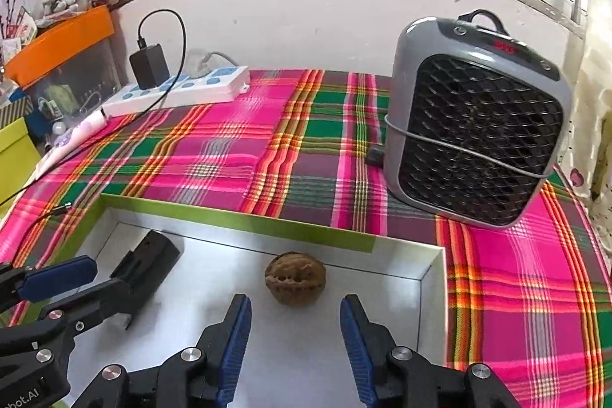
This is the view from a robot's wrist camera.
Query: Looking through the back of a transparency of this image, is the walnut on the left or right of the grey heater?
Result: right
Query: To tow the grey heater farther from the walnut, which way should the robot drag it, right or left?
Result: right
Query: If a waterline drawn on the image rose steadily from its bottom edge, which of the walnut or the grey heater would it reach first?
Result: the walnut
